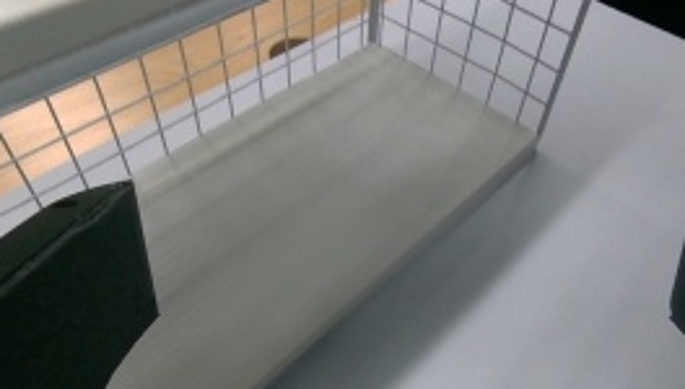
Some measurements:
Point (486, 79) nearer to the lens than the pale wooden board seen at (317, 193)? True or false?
false

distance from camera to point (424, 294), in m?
It's 0.304 m away.

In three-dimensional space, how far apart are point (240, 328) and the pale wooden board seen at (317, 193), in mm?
About 97 mm.

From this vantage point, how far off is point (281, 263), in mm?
300 mm.

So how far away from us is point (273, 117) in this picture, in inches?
Somewhere near 15.0 in.

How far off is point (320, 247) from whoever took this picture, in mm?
It's roughly 307 mm from the lens.

